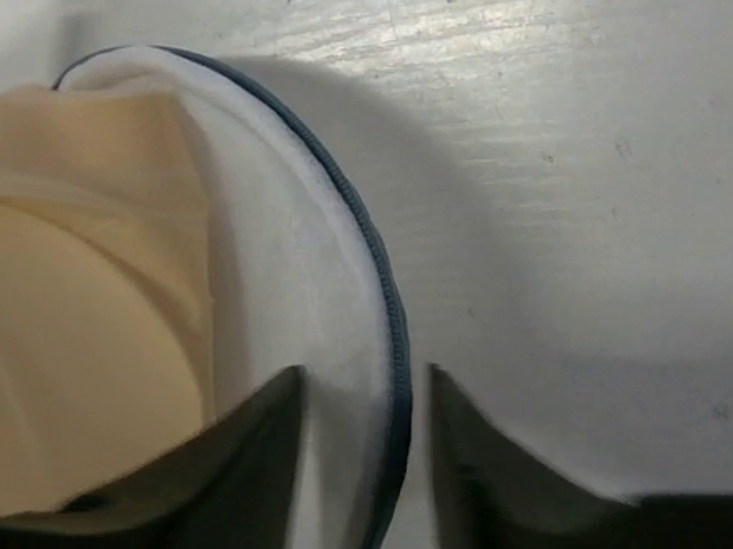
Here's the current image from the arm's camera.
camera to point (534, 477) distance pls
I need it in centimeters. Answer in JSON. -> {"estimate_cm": 8.5}
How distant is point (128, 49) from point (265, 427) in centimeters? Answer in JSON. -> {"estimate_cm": 9.4}
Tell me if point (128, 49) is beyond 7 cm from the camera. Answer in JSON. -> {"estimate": true}
